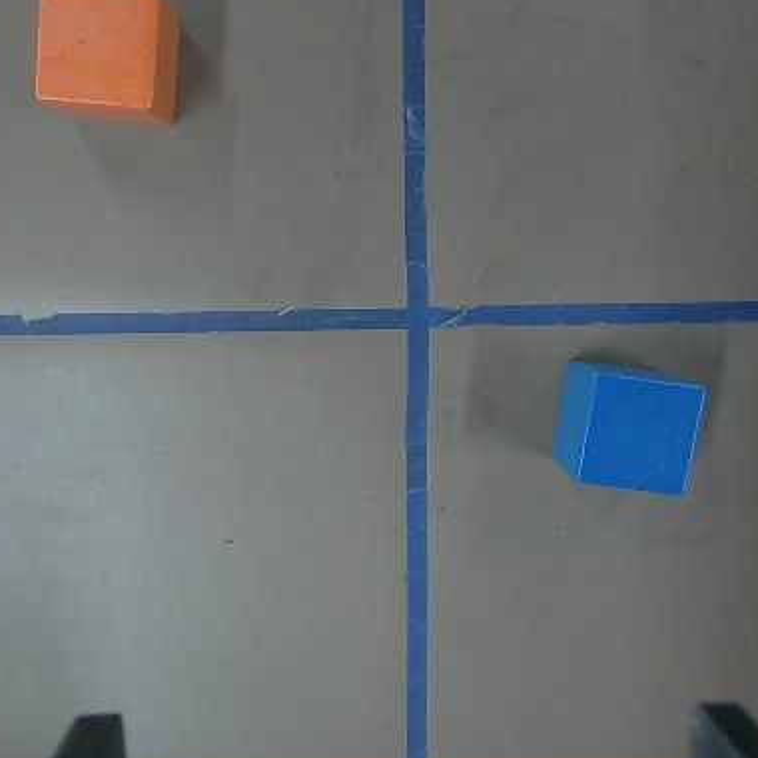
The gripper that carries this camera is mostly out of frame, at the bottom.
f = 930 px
On which side, left or right, of the fingers is the blue block at (629, 425)? right
wrist cam says up or down from the tool axis for the blue block at (629, 425)? Move the hand up.
